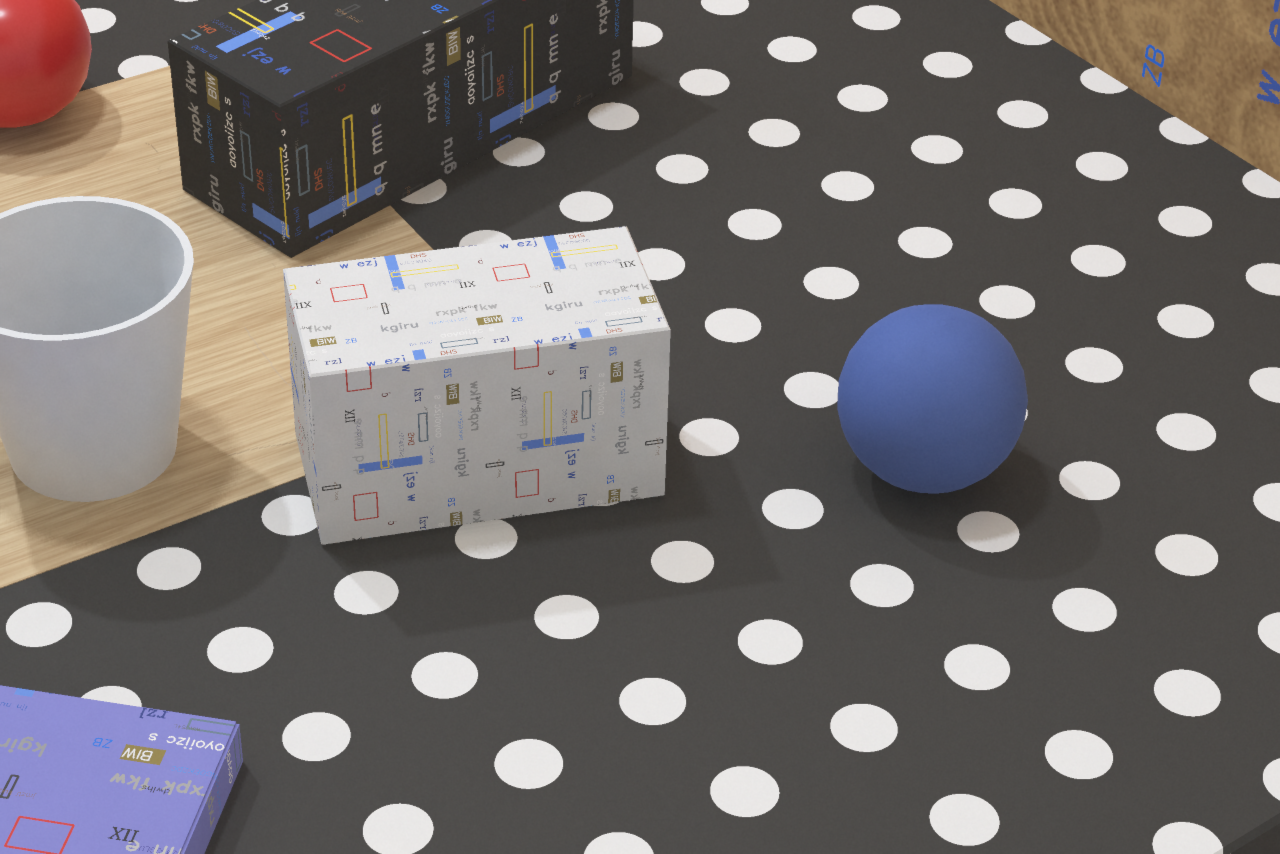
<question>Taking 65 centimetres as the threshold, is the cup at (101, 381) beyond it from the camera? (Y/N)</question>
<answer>Y</answer>
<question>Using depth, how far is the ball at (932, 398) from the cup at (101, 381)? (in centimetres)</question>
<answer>approx 28.1 centimetres</answer>
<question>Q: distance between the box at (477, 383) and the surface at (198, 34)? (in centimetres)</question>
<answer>Around 23.9 centimetres.</answer>
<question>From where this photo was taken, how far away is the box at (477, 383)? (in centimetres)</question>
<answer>90.6 centimetres, roughly.</answer>
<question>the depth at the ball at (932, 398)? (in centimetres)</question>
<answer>The camera is 91.9 centimetres from the ball at (932, 398).</answer>
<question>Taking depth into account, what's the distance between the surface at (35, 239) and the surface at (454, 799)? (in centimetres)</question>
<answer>It comes to 26.4 centimetres.</answer>
